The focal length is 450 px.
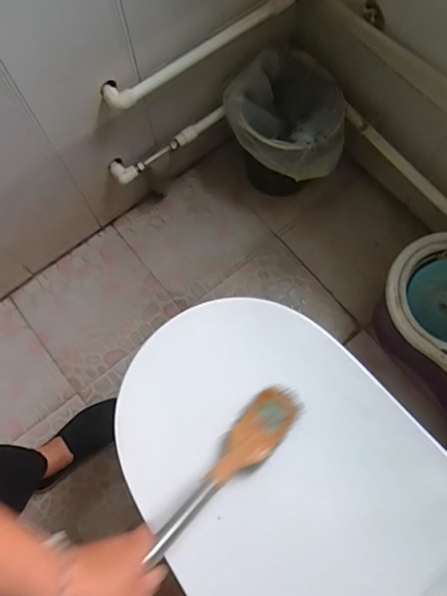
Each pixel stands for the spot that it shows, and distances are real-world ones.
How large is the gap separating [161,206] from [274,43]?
441mm

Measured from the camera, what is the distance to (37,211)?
909mm

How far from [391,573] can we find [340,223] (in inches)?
30.83

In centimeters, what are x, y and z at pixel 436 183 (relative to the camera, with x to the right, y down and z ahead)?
(46.3, -24.9, 97.6)

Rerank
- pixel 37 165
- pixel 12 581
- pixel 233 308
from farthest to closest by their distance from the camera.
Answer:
pixel 37 165, pixel 233 308, pixel 12 581

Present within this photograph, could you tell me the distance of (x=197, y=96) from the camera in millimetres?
919

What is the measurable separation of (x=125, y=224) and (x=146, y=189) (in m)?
0.10

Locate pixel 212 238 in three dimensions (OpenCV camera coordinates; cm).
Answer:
(-2.7, -14.7, 110.1)

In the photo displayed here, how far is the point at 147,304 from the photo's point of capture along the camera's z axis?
1.06m

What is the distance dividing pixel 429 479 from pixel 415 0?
0.78 m

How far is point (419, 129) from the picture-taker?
36.86 inches

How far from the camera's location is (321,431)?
59.9 centimetres

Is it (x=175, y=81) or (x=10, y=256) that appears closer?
(x=175, y=81)

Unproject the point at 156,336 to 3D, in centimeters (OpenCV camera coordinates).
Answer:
(-9.5, 5.4, 63.6)

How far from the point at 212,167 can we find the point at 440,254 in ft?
1.92

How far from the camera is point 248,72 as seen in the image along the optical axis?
3.183ft

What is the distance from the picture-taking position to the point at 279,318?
0.63 metres

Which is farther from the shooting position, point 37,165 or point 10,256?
point 10,256

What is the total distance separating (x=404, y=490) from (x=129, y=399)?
372 mm

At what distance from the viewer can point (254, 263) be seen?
1081 mm

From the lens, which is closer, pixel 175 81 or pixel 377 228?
pixel 175 81

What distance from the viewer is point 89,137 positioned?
84.9 cm

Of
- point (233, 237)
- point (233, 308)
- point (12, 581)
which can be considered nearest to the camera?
point (12, 581)
